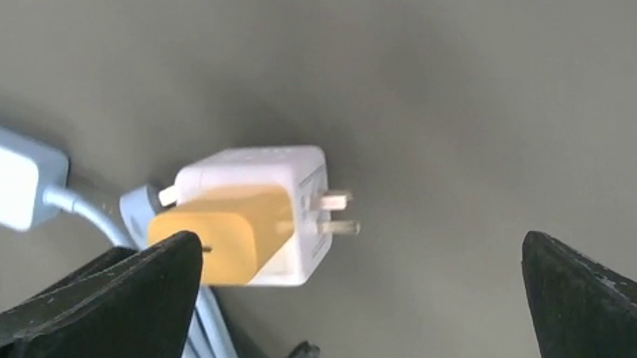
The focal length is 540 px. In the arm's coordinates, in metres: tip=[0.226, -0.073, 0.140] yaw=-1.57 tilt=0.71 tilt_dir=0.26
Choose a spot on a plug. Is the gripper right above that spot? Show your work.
Plug: pixel (230, 175)
Going straight down, the gripper lands at: (419, 160)
Gap right in the image ≈ -0.075 m
Gap up in the image ≈ 0.000 m
Image right, in the arm's axes = (cos(yaw), sin(yaw)) = (cos(-1.57), sin(-1.57)) = (0.001, -1.000)
Image up, in the arm's axes = (-sin(yaw), cos(yaw)) = (1.000, 0.001)
Move = gap right × image right + gap up × image up = -0.075 × (0.001, -1.000) + 0.000 × (1.000, 0.001) = (0.000, 0.075) m
Goal = tip + move = (0.226, -0.073) + (0.000, 0.075) = (0.226, 0.002) m
Length of the move = √(0.000² + 0.075²) = 0.075 m
Lined up (within 0.02 m)? 0.075 ≥ 0.02, so no
